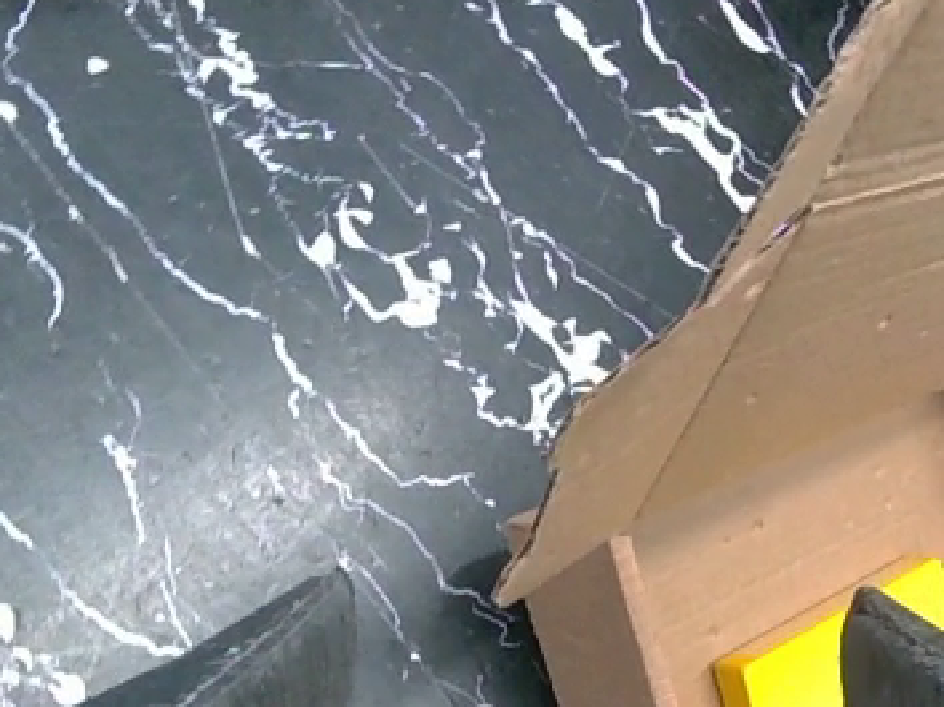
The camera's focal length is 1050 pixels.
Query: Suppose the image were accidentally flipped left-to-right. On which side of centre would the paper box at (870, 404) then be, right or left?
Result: Left.
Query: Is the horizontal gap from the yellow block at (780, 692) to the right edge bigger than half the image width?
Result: No.
